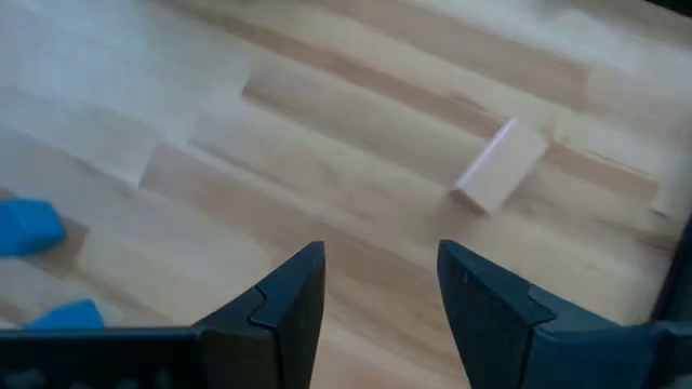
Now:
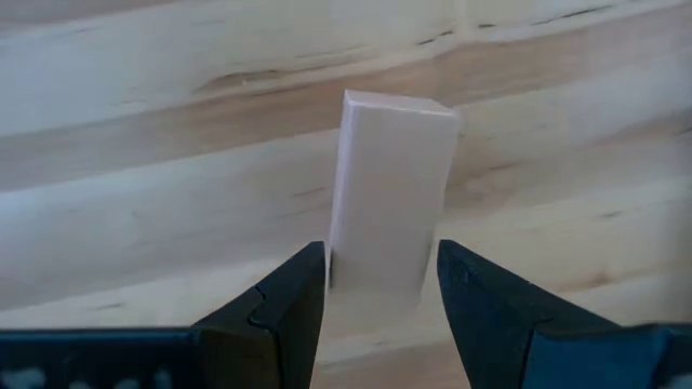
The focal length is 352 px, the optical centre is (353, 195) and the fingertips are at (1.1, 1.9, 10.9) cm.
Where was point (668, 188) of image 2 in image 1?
[626, 270]
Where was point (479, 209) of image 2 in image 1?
[527, 217]
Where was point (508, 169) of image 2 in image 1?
[550, 206]
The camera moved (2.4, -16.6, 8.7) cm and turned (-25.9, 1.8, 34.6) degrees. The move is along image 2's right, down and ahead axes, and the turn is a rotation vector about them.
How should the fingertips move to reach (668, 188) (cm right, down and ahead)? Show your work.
In image 1: (626, 270)
Lens distortion: small
With the camera's turn undone = (626, 270) rotated by (25.9, -1.8, -34.6) degrees = (583, -66)
Shift in y = -66 - 188 = -254 px
Pixels from centre = -66 - 195 = -261 px
Depth = (focal length × move down - pixels from centre × move ahead) / shift = (352 × (-16.6) - (-261) × 8.7) / (-254) = (-5843.2 - (-2270.7)) / (-254) = -3572.5 / (-254) = 14.1 cm
Right of the camera ≈ 12.8 cm
Down from the camera ≈ -0.3 cm
Offset = (right, down, depth) - fingertips = (12.8, -0.3, 14.1) - (1.1, 1.9, 10.9) = (11.7, -2.2, 3.2) cm
Would closing now pinch that exact spot? no
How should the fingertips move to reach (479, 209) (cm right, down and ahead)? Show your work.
In image 1: (527, 217)
Lens distortion: small
With the camera's turn undone = (527, 217) rotated by (25.9, -1.8, -34.6) degrees = (467, -58)
Shift in y = -58 - 209 = -267 px
Pixels from centre = -58 - 195 = -253 px
Depth = (focal length × move down - pixels from centre × move ahead) / shift = (352 × (-16.6) - (-253) × 8.7) / (-267) = (-5843.2 - (-2201.1)) / (-267) = -3642.1 / (-267) = 13.6 cm
Right of the camera = (x - centre x) × depth / focal length = (479 - 353) × 13.6 / 352 = 4.9 cm
Down from the camera = (y - centre y) × depth / focal length = (209 - 195) × 13.6 / 352 = 0.5 cm
Offset = (right, down, depth) - fingertips = (4.9, 0.5, 13.6) - (1.1, 1.9, 10.9) = (3.8, -1.4, 2.7) cm
Would closing now pinch that exact spot? no
